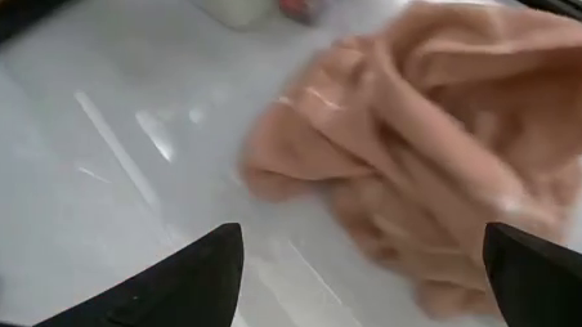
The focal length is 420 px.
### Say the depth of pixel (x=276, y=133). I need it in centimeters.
36.8 cm

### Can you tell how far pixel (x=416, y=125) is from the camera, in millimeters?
250 mm

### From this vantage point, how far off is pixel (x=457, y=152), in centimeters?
23.6 cm

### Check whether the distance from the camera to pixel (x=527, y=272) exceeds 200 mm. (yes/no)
no

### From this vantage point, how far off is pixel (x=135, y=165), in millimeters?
433 mm

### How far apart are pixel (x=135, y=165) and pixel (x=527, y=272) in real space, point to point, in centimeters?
40.7 cm

